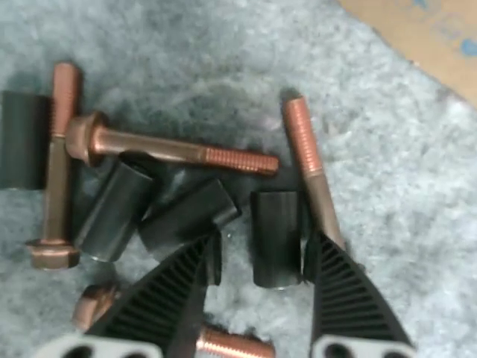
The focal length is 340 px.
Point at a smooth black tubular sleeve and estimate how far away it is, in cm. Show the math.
Pixel: (25, 112)
Endpoints: (21, 188), (27, 94)
Size in the image = √((27 − 21)² + (188 − 94)²) = 94 px
True size ≈ 3.2 cm
Depth = focal length × true size ÷ size in the image = 340 × 3.2 ÷ 94 = 11.6 cm
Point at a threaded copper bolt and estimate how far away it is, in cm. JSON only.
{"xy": [297, 118], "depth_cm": 12.3}
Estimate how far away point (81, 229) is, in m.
0.117
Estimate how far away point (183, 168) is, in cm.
12.5
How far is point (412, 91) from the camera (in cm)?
12.9
